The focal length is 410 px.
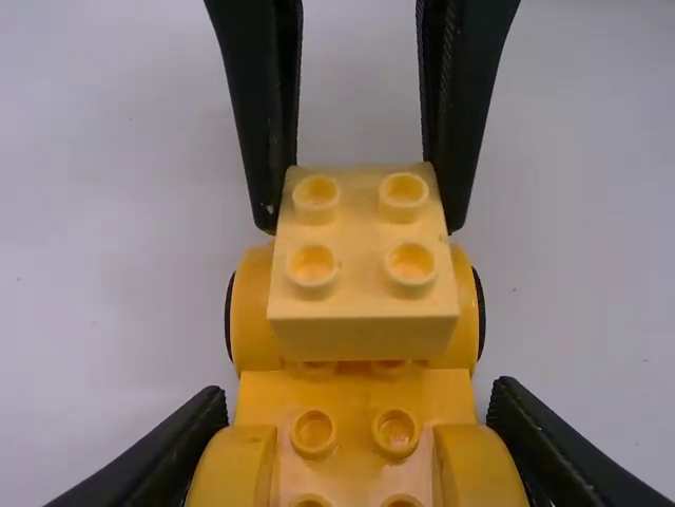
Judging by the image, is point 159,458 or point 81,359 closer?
point 159,458

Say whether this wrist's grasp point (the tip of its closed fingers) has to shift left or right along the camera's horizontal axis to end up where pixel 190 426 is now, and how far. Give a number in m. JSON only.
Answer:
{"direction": "left", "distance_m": 0.028}

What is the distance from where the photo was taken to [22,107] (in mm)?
207

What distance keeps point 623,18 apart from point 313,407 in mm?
288

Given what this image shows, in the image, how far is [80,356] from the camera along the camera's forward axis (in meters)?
0.121

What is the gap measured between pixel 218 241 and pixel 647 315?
139 millimetres

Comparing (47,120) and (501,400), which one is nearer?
(501,400)

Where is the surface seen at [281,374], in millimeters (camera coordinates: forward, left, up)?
(92, 15, -26)

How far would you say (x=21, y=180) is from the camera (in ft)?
0.563

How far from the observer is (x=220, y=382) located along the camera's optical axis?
0.375 ft

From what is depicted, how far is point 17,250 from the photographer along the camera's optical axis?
0.147 m

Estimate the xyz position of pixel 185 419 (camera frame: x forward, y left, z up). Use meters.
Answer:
(0.074, 0.029, -0.029)

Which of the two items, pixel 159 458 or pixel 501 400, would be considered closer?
pixel 159 458

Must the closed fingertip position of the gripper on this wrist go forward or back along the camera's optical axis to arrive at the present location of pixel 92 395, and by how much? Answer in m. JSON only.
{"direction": "forward", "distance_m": 0.019}

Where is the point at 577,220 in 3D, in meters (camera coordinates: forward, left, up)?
(0.146, -0.082, 0.013)

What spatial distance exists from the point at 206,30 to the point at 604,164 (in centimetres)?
23.5

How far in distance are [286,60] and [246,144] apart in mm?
31

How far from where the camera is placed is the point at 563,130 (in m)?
0.178

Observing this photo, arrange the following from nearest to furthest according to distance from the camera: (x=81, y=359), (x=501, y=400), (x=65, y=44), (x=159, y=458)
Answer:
(x=159, y=458) < (x=501, y=400) < (x=81, y=359) < (x=65, y=44)

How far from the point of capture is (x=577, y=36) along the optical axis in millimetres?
230

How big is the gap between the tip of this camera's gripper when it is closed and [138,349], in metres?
0.068

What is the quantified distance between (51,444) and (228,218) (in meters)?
0.085

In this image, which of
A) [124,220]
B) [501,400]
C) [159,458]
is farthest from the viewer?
[124,220]

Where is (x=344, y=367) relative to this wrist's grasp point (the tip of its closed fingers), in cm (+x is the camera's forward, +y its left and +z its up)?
(-0.3, 0.1, 1.0)

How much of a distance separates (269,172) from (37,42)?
0.272 m

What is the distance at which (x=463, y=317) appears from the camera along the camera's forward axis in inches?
3.59

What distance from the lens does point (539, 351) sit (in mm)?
116
